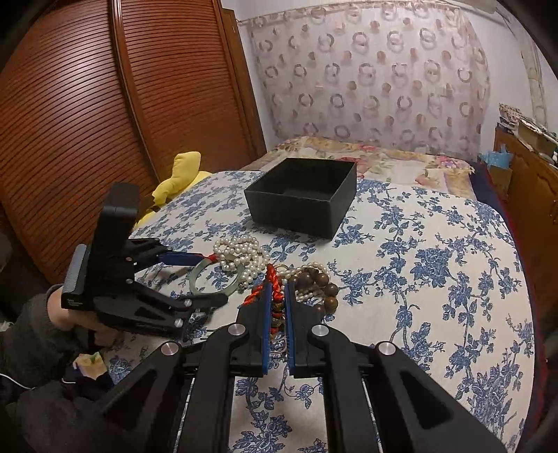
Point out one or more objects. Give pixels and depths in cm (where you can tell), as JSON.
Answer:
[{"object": "bed", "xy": [366, 153], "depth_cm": 117.8}, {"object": "bracelet", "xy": [274, 279]}, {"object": "wooden slatted wardrobe", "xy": [105, 105]}]

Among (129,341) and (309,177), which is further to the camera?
(309,177)

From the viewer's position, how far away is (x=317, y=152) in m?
1.301

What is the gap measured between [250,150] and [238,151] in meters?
0.127

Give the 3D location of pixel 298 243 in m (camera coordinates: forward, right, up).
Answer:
(0.276, 0.027, -0.010)

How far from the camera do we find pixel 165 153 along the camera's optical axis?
2.806 ft

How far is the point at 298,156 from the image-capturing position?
125.1cm

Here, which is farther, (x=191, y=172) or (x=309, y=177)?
(x=191, y=172)

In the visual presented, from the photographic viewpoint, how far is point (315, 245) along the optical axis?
26.6 centimetres

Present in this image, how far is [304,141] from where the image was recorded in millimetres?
1371

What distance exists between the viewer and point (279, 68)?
5.578ft

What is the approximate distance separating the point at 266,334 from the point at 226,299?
0.147m

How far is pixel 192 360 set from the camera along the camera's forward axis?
6.7 cm

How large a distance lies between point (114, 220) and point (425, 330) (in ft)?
0.882

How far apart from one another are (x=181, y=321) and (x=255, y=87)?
8.004 ft

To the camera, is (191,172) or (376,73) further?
(376,73)

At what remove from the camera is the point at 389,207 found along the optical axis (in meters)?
0.297

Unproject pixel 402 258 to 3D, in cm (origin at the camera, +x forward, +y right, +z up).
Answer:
(21.8, 14.5, -2.7)
